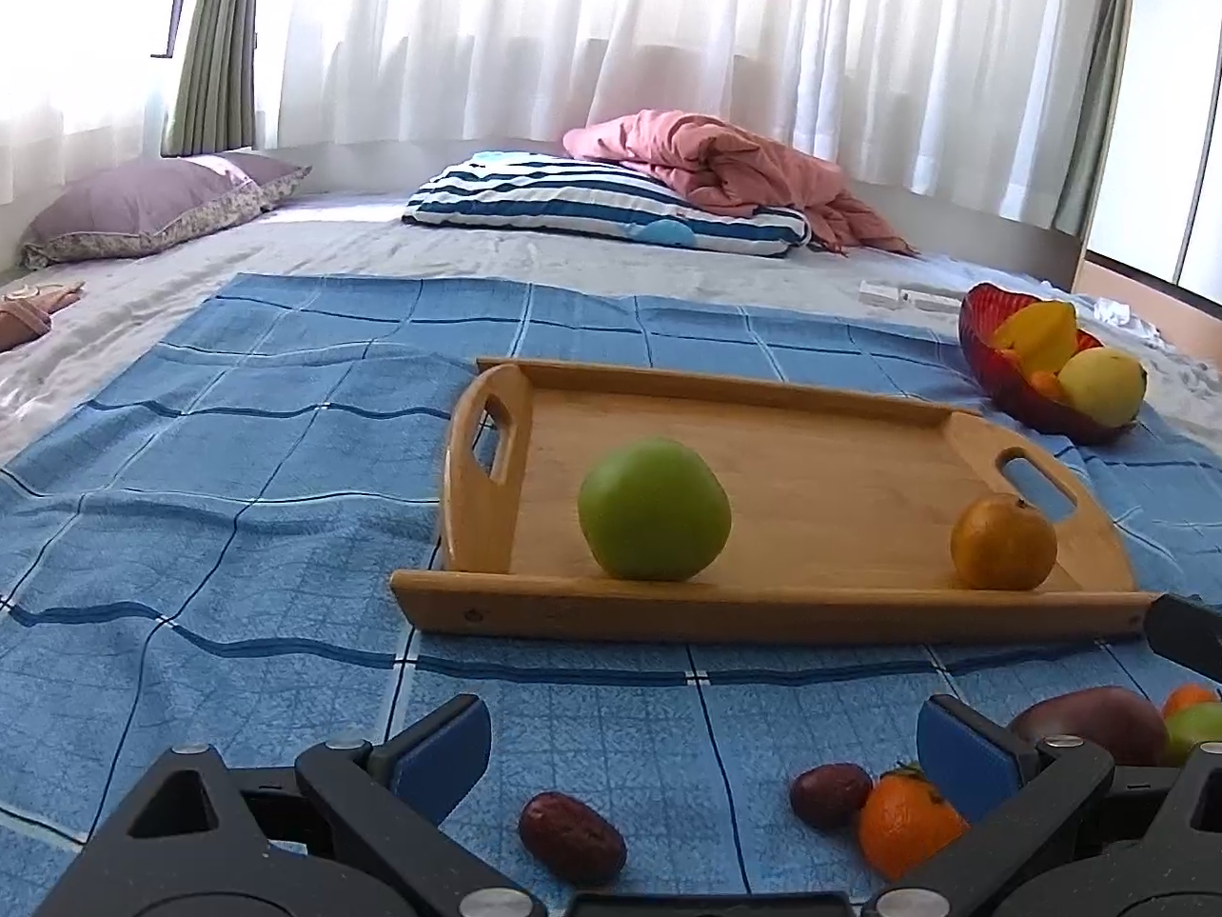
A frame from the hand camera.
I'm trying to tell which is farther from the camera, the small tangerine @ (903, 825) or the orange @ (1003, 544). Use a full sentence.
Comparing how far the small tangerine @ (903, 825) and the orange @ (1003, 544) are from the camera, the farther is the orange.
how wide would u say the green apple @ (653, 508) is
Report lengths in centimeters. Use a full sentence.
To fit around the green apple @ (653, 508), the fingers should spread 5.8 cm.
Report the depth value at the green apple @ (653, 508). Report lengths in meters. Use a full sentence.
The distance from the camera to the green apple @ (653, 508) is 0.266 m.
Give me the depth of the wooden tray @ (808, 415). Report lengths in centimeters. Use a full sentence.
The wooden tray @ (808, 415) has a depth from the camera of 49.5 cm.
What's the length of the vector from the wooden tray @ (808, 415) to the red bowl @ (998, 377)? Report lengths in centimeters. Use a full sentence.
The segment joining the wooden tray @ (808, 415) and the red bowl @ (998, 377) has a length of 24.4 cm.
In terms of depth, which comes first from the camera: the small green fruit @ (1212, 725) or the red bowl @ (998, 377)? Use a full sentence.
Looking at the small green fruit @ (1212, 725) and the red bowl @ (998, 377), what sits nearer the lens is the small green fruit.
